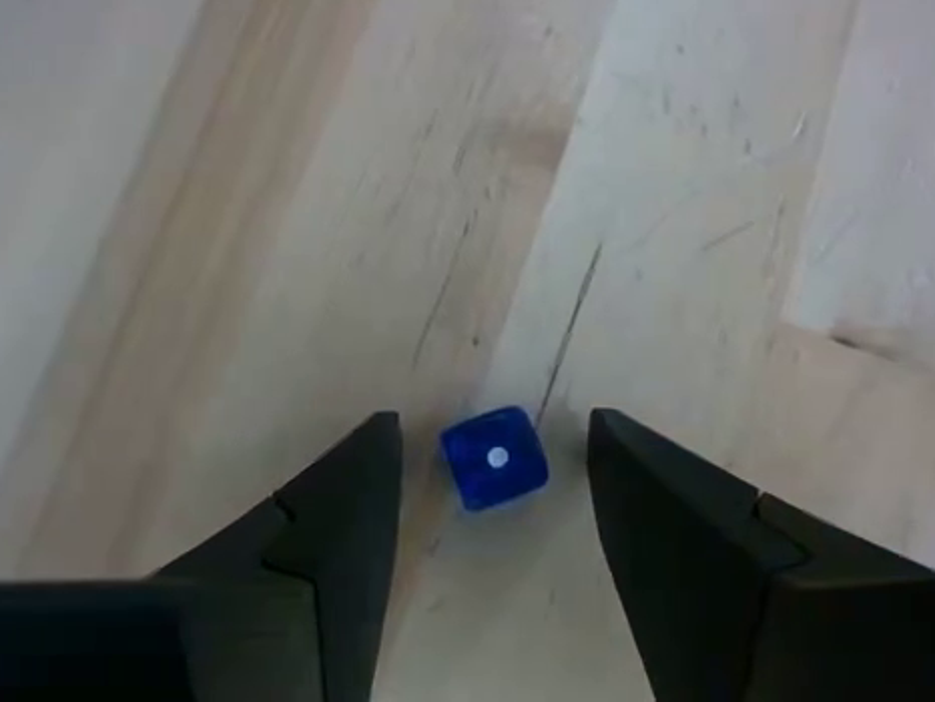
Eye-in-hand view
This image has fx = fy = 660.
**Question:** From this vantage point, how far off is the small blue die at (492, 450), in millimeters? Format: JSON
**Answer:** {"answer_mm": 99}

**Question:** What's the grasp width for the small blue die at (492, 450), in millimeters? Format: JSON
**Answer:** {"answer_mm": 14}

